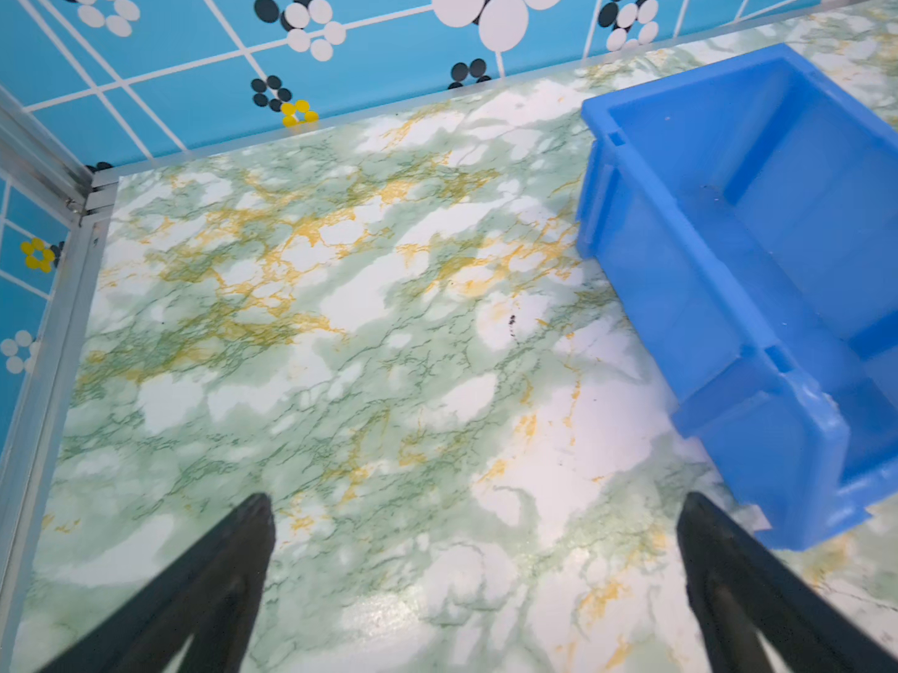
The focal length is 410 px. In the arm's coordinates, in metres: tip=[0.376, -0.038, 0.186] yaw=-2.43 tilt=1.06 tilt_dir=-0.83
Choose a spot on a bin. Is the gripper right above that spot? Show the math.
Bin: at (804, 266)
Spot straight below the gripper: (480, 552)
Error right in the image ≈ 0.238 m
Error up in the image ≈ 0.160 m
Image right, in the arm's axes = (cos(yaw), sin(yaw)) = (cos(-2.43), sin(-2.43)) = (-0.757, -0.653)
Image up, in the arm's axes = (-sin(yaw), cos(yaw)) = (0.653, -0.757)
Move = error right · image right + error up · image up = 0.238 · (-0.757, -0.653) + 0.160 · (0.653, -0.757) = (-0.076, -0.277) m
New position = tip + move = (0.376, -0.038) + (-0.076, -0.277) = (0.300, -0.315) m
Distance to move = √((-0.076)² + (-0.277)²) = 0.287 m
Lined up (within 0.02 m)? 0.287 ≥ 0.02, so no
